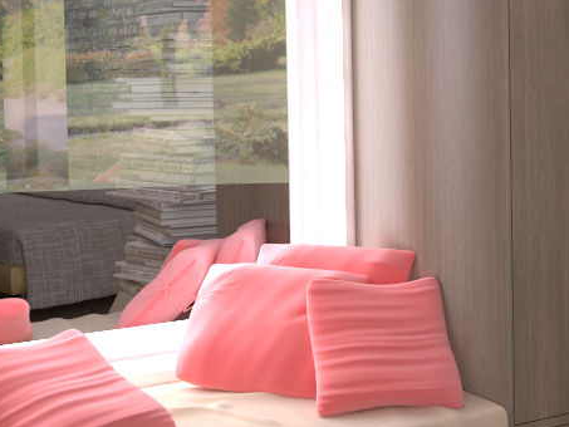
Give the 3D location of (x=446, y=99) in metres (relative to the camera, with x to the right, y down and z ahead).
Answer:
(0.39, -0.28, 2.70)

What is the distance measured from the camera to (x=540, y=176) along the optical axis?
8.57ft

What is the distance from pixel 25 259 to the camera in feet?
9.00

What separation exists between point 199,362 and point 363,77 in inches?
34.5

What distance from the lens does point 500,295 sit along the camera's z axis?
102 inches

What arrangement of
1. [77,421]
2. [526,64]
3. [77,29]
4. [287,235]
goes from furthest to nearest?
[287,235]
[77,29]
[526,64]
[77,421]

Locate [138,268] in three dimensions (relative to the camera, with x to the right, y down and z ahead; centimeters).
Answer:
(-38, 14, 290)

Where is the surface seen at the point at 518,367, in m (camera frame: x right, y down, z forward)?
(0.53, 0.35, 2.63)

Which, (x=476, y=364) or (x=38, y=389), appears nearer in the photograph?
(x=38, y=389)

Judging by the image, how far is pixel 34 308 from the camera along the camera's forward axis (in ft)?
9.09

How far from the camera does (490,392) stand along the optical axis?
266 centimetres

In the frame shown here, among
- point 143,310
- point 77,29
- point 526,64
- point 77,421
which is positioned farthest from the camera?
point 143,310

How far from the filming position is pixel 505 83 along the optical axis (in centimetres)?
253

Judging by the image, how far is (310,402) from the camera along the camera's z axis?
104 inches

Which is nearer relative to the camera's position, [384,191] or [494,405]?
[494,405]

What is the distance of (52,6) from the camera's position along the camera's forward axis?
2709mm

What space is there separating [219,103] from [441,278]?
2.44 ft

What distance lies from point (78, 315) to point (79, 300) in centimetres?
4

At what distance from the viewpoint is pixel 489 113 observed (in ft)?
8.44

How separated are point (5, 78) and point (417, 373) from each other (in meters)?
1.20

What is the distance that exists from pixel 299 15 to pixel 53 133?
77cm

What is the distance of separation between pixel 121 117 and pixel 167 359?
0.64 m

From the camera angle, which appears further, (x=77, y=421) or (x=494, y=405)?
(x=494, y=405)
